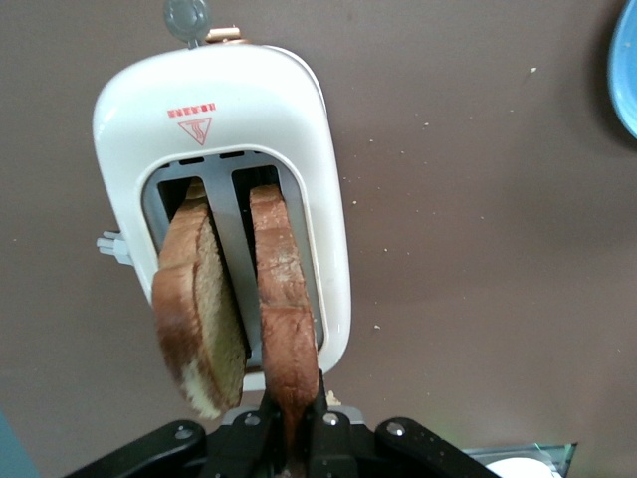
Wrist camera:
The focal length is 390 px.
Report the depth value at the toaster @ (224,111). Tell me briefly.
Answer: Roughly 0.191m from the viewpoint.
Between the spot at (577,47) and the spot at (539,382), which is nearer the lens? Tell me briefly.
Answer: It looks like the spot at (577,47) is nearer.
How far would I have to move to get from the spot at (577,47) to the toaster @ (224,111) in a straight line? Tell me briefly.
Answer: It comes to 0.328m.
